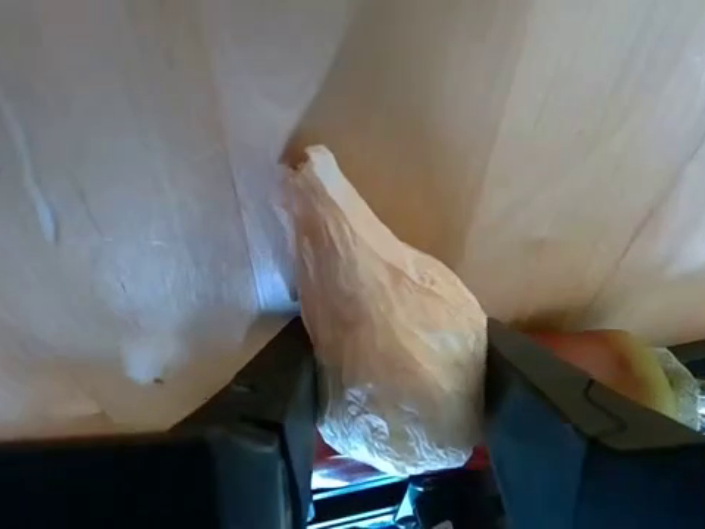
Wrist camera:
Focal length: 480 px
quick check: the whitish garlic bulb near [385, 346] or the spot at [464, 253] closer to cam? The whitish garlic bulb near [385, 346]
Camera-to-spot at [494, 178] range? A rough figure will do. 95 millimeters
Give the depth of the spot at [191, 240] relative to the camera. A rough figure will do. 90 millimeters
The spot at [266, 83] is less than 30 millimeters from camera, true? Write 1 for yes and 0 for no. 0
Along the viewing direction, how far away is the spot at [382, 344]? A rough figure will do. 84 millimeters
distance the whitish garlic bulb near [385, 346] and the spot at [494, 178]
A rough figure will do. 40 millimeters
